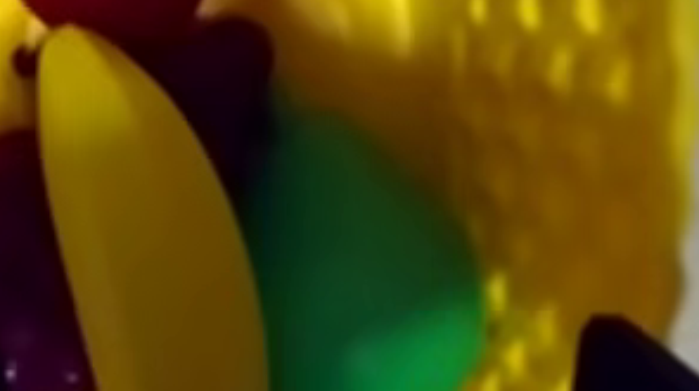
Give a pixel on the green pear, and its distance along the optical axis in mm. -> (x=370, y=285), 210 mm
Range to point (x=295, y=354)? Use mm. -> 211 mm
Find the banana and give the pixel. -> (x=148, y=323)
